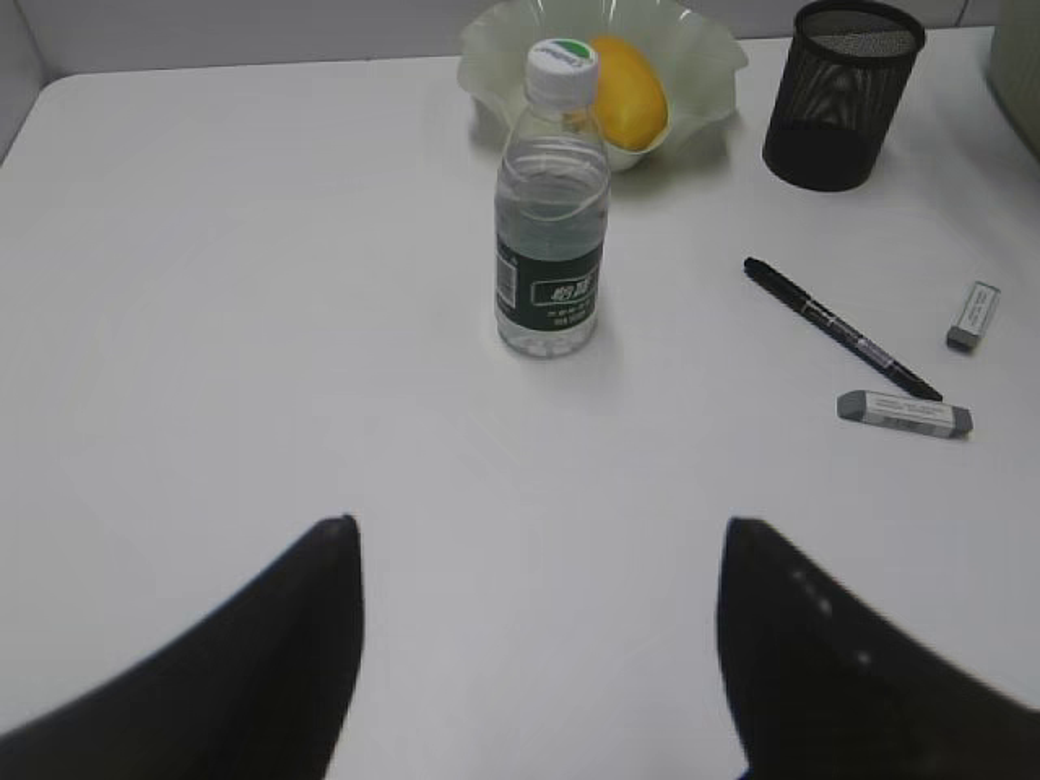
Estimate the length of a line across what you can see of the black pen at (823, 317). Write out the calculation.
Physical size ≈ 13.6 cm
Opposite edges: (746, 261), (935, 400)
Size in pixels = √((935 − 746)² + (400 − 261)²) = 235 px
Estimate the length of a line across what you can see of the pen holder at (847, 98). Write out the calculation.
Physical size ≈ 7.4 cm
Opposite edges: (782, 80), (895, 108)
Size in pixels = √((895 − 782)² + (108 − 80)²) = 116 px
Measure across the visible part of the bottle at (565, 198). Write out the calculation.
Physical size ≈ 5.5 cm
Opposite edges: (496, 198), (608, 198)
Size in pixels = 608 − 496 = 112 px
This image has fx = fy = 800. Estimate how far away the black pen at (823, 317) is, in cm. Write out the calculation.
Depth = focal length × physical size ÷ size in pixels = 800 × 13.6 ÷ 235 = 46.3 cm
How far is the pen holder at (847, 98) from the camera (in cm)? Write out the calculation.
Depth = focal length × physical size ÷ size in pixels = 800 × 7.4 ÷ 116 = 51.0 cm
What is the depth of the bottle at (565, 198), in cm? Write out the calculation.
Depth = focal length × physical size ÷ size in pixels = 800 × 5.5 ÷ 112 = 39.3 cm
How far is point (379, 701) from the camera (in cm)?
33.7
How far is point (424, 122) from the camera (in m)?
0.615
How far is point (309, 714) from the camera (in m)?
0.097
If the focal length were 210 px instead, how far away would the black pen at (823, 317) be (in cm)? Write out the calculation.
Depth = focal length × physical size ÷ size in pixels = 210 × 13.6 ÷ 235 = 12.2 cm
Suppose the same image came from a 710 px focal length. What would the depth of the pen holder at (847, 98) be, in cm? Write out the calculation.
Depth = focal length × physical size ÷ size in pixels = 710 × 7.4 ÷ 116 = 45.3 cm
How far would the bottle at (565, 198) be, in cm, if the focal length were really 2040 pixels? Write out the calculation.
Depth = focal length × physical size ÷ size in pixels = 2040 × 5.5 ÷ 112 = 100.2 cm
